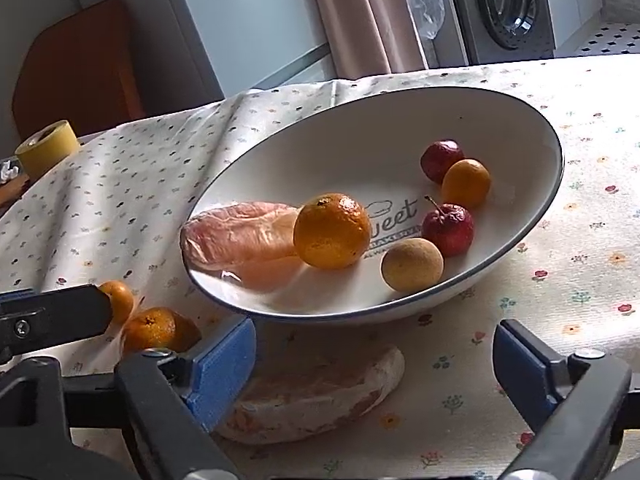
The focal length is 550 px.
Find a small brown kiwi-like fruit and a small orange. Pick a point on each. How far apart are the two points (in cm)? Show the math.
Small brown kiwi-like fruit: pixel (414, 266), depth ≈ 23.4 cm
Small orange: pixel (333, 226), depth ≈ 26.1 cm
Offset across the image ≈ 4.0 cm
Depth offset = 26.1 − 23.4 = 2.7 cm
Total distance = √(offset across the image² + depth offset²) = √(4.0² + 2.7²) = 4.8 cm
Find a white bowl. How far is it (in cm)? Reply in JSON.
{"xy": [361, 147], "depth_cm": 35.3}
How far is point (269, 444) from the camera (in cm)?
19.8
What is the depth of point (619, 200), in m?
0.261
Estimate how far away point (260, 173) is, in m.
0.343
